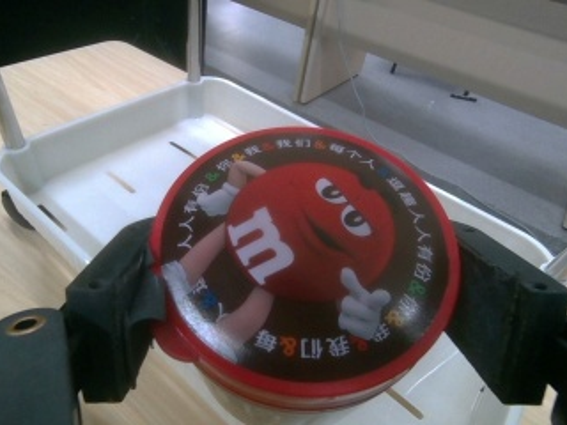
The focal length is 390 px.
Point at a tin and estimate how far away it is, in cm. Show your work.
Pixel: (307, 266)
Endpoints: (156, 270), (458, 270)
Apparent size = 458 - 156 = 302 px
Real size ~ 6.2 cm
Distance from the camera = focal length * real size / apparent size = 390 * 6.2 / 302 = 8.0 cm
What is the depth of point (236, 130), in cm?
36.1
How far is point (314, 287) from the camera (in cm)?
7.6
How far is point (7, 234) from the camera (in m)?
0.296
